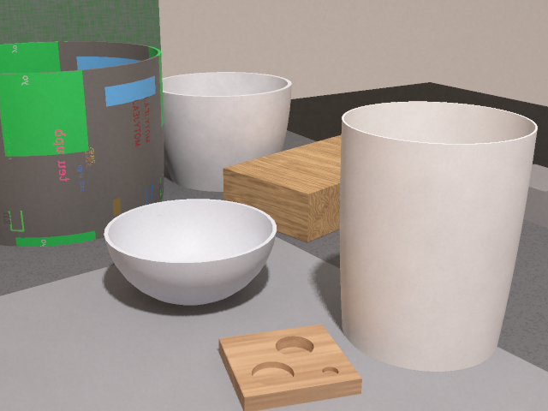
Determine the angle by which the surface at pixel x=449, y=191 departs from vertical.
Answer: around 1 degree
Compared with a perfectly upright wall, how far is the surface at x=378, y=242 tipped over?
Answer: around 2 degrees
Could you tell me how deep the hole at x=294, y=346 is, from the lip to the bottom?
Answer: around 9 millimeters
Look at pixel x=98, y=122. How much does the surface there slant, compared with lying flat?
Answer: around 89 degrees
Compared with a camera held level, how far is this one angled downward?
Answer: around 20 degrees
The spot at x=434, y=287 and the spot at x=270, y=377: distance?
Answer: around 118 millimeters
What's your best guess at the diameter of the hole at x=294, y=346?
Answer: around 26 millimeters
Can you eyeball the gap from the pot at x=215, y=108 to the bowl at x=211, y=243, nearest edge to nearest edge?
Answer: around 167 millimeters
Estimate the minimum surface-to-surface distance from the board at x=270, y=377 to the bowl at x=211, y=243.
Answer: around 45 millimeters
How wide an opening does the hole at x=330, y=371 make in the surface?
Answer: around 10 millimeters
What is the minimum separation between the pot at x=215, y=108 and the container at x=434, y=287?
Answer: around 268 millimeters
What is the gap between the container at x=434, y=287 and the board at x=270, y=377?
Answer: around 16 millimeters
